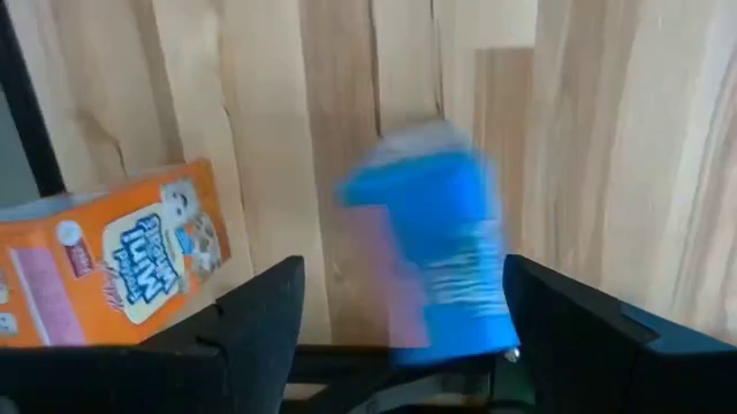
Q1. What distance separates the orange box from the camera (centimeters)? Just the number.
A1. 16.8

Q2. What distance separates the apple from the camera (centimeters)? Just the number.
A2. Apple not visible

